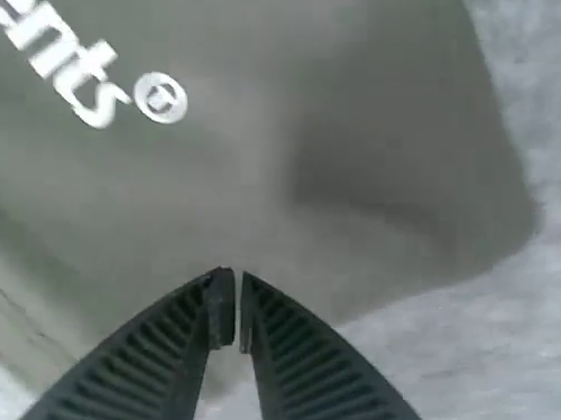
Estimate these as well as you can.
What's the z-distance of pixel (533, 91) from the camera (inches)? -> Depth: 6.1 in.
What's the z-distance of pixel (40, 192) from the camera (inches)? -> Depth: 6.4 in.
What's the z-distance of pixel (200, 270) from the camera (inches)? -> Depth: 6.9 in.
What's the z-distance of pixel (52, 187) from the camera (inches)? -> Depth: 6.4 in.
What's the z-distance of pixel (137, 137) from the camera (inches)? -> Depth: 6.1 in.
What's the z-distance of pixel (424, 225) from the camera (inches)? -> Depth: 6.7 in.
